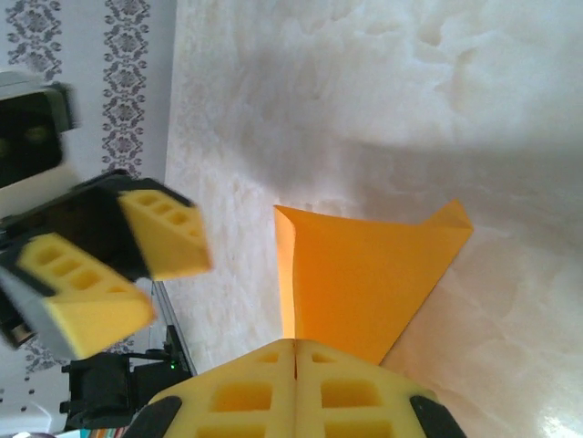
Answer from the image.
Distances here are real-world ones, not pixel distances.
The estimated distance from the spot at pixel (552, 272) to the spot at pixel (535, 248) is 8 mm.
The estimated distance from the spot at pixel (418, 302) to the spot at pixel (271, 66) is 210 mm.
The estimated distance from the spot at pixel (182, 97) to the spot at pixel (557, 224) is 536 mm.
